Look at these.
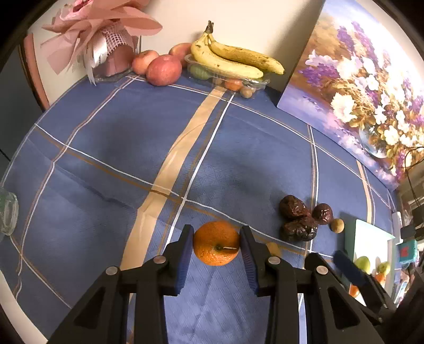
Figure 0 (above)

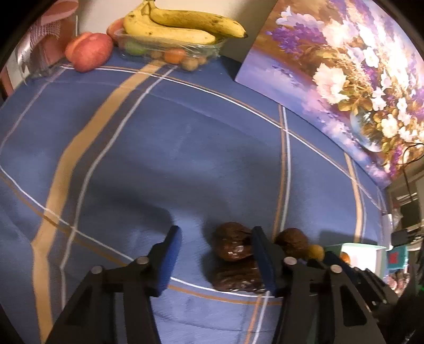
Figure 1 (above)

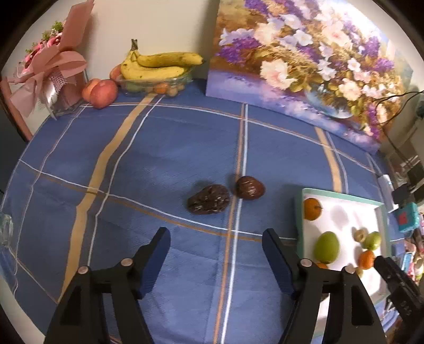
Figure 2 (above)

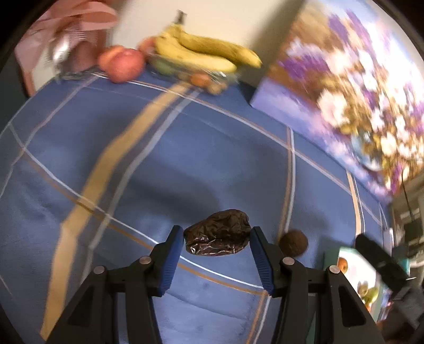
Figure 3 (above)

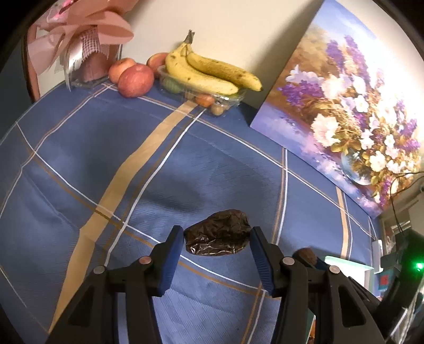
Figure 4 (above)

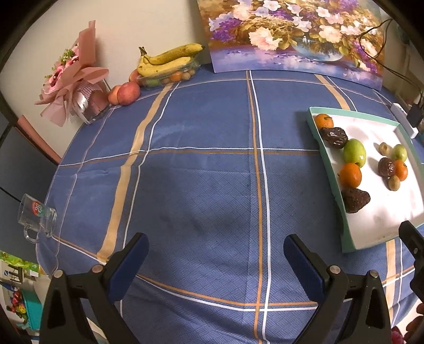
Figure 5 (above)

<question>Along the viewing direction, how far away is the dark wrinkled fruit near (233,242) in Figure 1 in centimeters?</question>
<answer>11.8</answer>
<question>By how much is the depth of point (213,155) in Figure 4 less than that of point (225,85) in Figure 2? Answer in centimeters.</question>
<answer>6.4</answer>
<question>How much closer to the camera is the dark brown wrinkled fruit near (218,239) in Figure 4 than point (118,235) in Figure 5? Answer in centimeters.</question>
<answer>9.8</answer>
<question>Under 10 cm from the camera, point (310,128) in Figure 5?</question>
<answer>No.</answer>
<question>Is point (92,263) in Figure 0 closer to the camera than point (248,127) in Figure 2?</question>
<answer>Yes.</answer>
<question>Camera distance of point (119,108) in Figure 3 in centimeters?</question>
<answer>19.8</answer>
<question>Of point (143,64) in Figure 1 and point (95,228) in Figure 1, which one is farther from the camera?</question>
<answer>point (143,64) in Figure 1</answer>
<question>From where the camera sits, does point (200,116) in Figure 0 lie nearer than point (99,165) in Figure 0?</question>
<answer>No.</answer>
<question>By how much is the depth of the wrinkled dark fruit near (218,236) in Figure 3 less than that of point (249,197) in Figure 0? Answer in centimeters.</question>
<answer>10.3</answer>
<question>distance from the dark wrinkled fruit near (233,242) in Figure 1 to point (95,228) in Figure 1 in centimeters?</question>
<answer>11.8</answer>
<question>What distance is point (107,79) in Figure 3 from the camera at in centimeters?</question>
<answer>22.4</answer>
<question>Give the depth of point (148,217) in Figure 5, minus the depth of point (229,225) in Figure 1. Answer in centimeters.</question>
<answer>8.9</answer>
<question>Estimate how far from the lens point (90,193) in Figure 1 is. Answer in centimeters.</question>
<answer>11.5</answer>
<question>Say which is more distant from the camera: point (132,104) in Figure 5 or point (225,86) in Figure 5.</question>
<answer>point (132,104) in Figure 5</answer>
